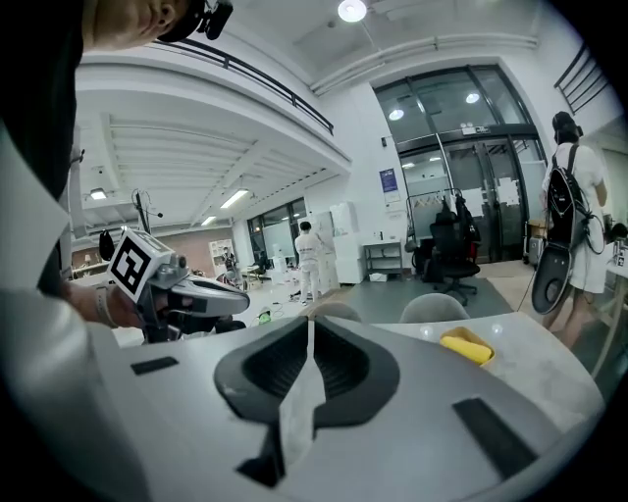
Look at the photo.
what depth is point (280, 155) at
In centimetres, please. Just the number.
241.1
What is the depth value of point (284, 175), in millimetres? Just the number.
3297
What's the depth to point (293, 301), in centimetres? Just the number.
326.9
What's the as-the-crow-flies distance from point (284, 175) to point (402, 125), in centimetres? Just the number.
295.1
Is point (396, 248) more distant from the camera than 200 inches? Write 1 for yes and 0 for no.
0
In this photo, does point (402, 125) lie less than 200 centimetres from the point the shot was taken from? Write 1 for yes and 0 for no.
0
